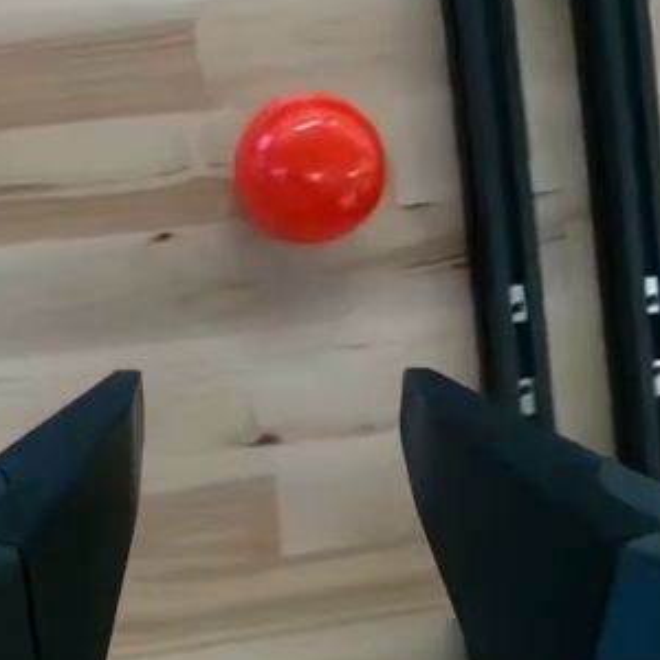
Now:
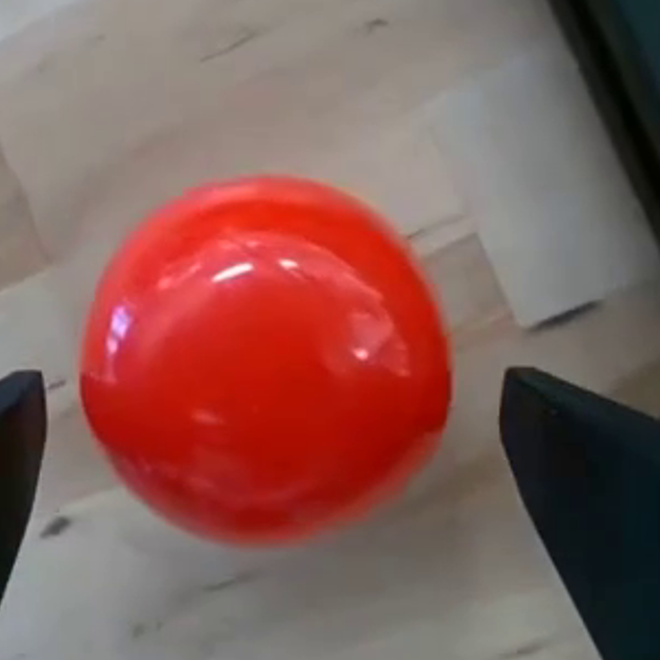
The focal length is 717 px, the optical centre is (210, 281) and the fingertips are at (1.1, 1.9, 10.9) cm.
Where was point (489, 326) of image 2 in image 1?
[387, 200]
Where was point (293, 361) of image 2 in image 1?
[337, 161]
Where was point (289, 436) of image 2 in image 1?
[326, 188]
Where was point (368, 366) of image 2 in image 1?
[360, 173]
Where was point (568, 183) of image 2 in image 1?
[434, 151]
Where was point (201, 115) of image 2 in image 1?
[294, 67]
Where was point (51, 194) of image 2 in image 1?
[216, 77]
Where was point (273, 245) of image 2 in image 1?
[341, 118]
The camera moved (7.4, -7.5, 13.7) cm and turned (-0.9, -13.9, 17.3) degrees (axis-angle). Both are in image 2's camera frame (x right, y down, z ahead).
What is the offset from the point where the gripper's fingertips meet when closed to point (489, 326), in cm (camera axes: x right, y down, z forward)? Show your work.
Match in image 1: (387, 200)
Lens distortion: small
Corrected for the turn = (387, 200) rotated by (0.9, 13.9, -17.3) degrees = (547, 99)
Parallax in y = 99 - 326 = -227 px
Pixels from centre = 99 - 281 = -182 px
Depth = (focal length * move down - pixels from centre * move ahead) / parallax = (717 * (-7.5) - (-182) * 13.7) / (-227) = (-5377.5 - (-2493.4)) / (-227) = -2884.1 / (-227) = 12.7 cm
Right of the camera = (x - centre x) * depth / focal length = (489 - 210) * 12.7 / 717 = 4.9 cm
Down from the camera = (y - centre y) * depth / focal length = (326 - 281) * 12.7 / 717 = 0.8 cm
From the fingertips = (right, down, depth) - fingertips = (4.9, 0.8, 12.7) - (1.1, 1.9, 10.9) = (3.8, -1.1, 1.8) cm
Between the fingers? no
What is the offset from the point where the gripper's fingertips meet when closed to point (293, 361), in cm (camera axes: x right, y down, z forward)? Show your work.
Match in image 1: (337, 161)
Lens distortion: small
Corrected for the turn = (337, 161) rotated by (0.9, 13.9, -17.3) degrees = (478, 79)
Parallax in y = 79 - 361 = -282 px
Pixels from centre = 79 - 281 = -202 px
Depth = (focal length * move down - pixels from centre * move ahead) / parallax = (717 * (-7.5) - (-202) * 13.7) / (-282) = (-5377.5 - (-2767.4)) / (-282) = -2610.1 / (-282) = 9.3 cm
Right of the camera = (x - centre x) * depth / focal length = (293 - 210) * 9.3 / 717 = 1.1 cm
Down from the camera = (y - centre y) * depth / focal length = (361 - 281) * 9.3 / 717 = 1.0 cm
From the fingertips = (right, down, depth) - fingertips = (1.1, 1.0, 9.3) - (1.1, 1.9, 10.9) = (0.0, -0.9, -1.6) cm
Between the fingers? maybe
